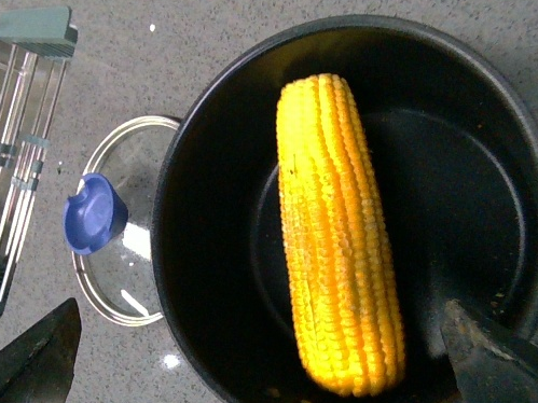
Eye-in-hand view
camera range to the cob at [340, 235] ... 19 cm
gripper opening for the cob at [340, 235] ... 5 cm
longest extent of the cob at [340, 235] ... 15 cm
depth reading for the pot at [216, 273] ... 25 cm
